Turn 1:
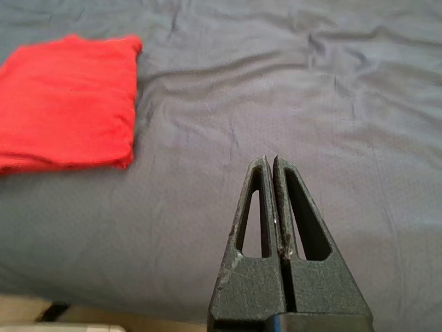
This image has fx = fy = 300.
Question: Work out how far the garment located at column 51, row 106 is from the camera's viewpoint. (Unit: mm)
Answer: approx. 407 mm

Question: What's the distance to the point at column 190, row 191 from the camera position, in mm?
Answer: approx. 369 mm

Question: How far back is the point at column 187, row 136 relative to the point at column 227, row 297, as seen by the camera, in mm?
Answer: approx. 351 mm

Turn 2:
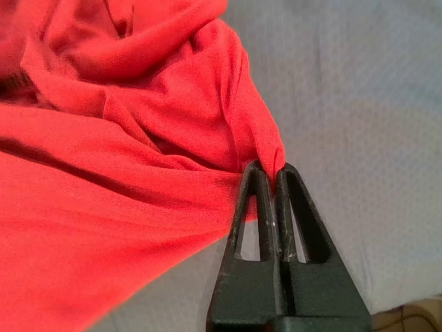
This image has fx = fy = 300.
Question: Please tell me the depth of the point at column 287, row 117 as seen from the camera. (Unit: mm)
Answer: approx. 226 mm

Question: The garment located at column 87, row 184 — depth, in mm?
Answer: approx. 151 mm

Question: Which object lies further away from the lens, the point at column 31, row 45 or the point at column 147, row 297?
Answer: the point at column 147, row 297

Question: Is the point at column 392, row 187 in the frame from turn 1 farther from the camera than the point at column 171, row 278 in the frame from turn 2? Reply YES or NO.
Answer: YES

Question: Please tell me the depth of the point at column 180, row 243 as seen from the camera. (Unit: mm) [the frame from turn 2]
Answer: approx. 169 mm

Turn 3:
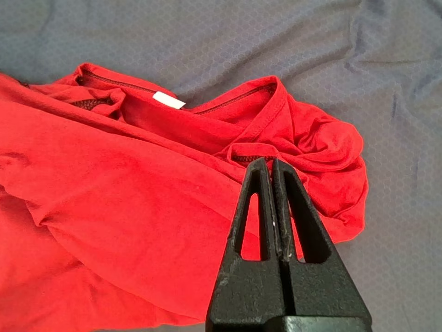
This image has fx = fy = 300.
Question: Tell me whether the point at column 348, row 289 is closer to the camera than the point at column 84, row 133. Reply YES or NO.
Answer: YES

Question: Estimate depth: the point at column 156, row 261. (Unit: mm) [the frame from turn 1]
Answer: approx. 342 mm

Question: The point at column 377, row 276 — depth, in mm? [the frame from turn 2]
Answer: approx. 267 mm

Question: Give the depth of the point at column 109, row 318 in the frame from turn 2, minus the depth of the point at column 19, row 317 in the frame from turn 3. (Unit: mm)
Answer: -55 mm

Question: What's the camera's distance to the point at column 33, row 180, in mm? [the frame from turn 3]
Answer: approx. 269 mm

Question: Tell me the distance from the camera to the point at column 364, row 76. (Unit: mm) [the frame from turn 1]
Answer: approx. 489 mm

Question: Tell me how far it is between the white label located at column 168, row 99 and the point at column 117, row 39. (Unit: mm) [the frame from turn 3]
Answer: approx. 98 mm

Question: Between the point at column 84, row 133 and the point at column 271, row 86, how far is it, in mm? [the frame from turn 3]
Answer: approx. 184 mm

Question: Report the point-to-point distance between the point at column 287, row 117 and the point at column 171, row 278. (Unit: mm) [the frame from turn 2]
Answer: approx. 155 mm

